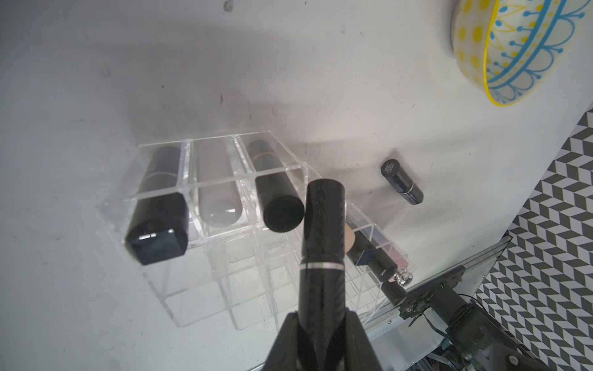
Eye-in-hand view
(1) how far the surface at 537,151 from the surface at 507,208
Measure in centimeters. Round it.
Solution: 14 cm.
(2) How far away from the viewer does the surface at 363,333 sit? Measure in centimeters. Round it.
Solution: 8 cm.
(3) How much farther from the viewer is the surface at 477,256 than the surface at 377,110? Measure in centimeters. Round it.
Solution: 35 cm.
